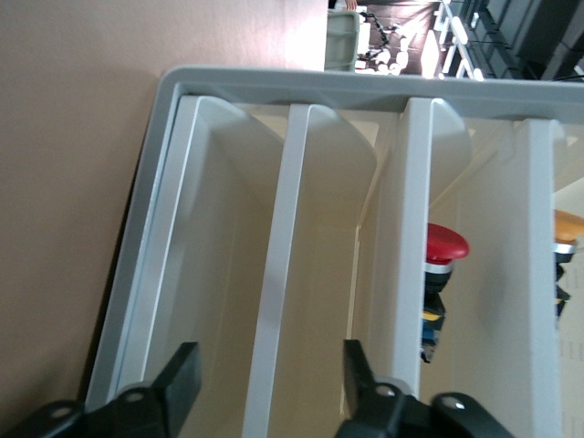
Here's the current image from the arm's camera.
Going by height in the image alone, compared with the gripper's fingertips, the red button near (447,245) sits higher.
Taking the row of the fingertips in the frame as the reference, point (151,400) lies below it.
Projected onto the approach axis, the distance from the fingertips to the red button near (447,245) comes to 0.033 metres.
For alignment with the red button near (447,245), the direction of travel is right.
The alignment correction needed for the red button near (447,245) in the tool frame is 0.094 metres to the right and 0.047 metres up.
